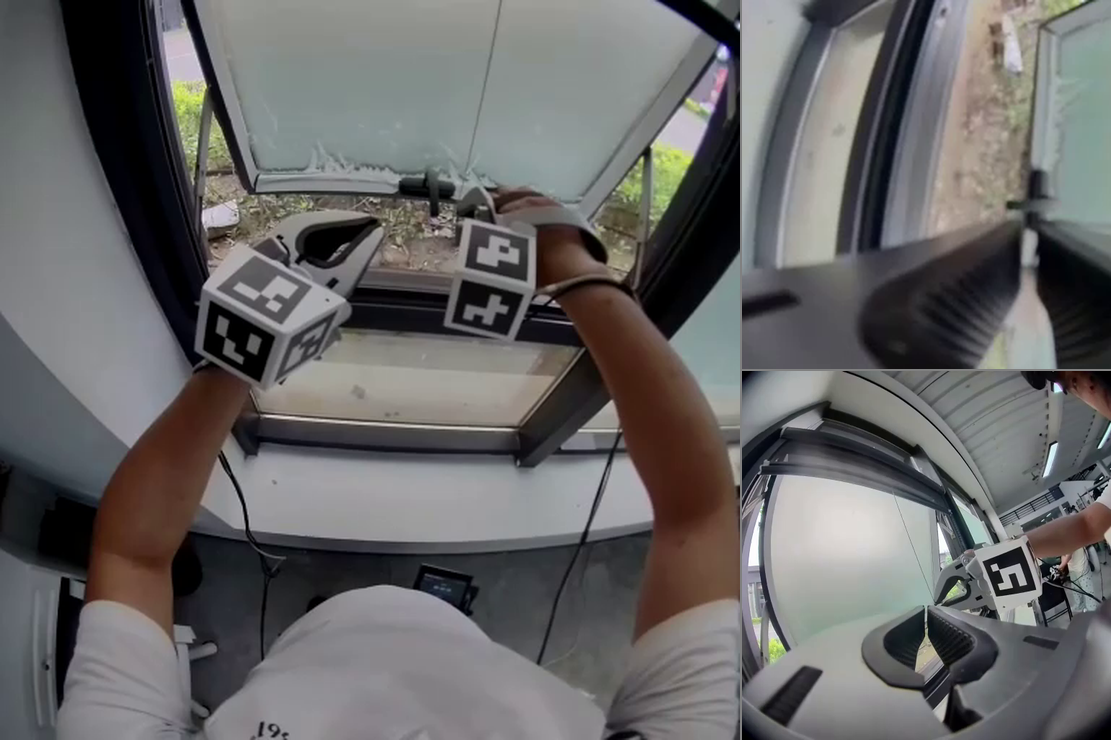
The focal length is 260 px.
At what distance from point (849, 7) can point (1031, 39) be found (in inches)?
62.56

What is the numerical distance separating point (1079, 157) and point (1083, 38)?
0.26 m

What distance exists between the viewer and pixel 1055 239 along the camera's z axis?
0.10m

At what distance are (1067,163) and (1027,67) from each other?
1576mm

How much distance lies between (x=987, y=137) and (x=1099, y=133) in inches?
52.41

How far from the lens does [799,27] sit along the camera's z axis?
0.80m

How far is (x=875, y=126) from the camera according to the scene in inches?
11.70

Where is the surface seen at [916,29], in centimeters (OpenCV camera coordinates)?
(-2.4, -19.1, 29.7)

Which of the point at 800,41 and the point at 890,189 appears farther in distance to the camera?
the point at 800,41

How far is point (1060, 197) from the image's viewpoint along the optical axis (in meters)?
0.44

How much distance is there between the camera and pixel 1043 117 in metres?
0.47

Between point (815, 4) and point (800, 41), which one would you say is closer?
point (815, 4)

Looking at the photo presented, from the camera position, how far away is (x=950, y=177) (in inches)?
65.05

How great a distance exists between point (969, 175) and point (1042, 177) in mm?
1208

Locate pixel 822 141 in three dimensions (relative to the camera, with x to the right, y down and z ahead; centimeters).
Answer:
(-36.4, -13.1, 93.4)

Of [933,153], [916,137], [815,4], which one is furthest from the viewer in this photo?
[815,4]

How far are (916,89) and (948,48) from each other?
0.12 metres

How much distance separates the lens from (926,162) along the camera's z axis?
0.38 m

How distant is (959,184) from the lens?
5.454ft

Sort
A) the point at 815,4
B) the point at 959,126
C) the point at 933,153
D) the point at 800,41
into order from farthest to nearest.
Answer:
the point at 959,126 > the point at 800,41 > the point at 815,4 > the point at 933,153

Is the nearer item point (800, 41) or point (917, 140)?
point (917, 140)

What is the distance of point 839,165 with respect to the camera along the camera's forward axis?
957 millimetres

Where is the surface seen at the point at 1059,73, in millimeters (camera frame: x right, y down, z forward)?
(275, -229, 459)
